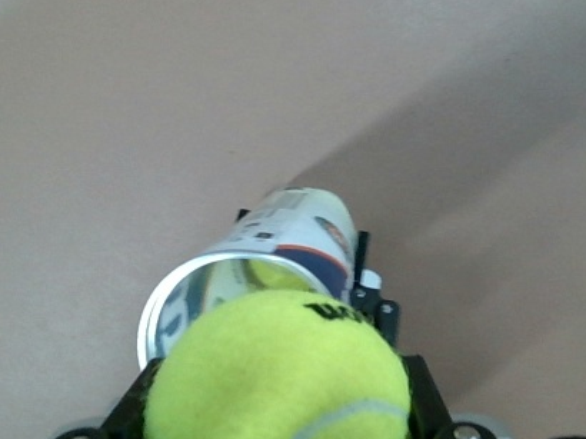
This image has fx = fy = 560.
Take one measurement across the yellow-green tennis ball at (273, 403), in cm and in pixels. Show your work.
Real size: about 6.1 cm
Opposite edges: (147, 403), (409, 403)
Apparent size = 409 - 147 = 262 px
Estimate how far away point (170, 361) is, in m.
0.136
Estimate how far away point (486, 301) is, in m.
0.396
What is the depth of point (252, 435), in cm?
11.4
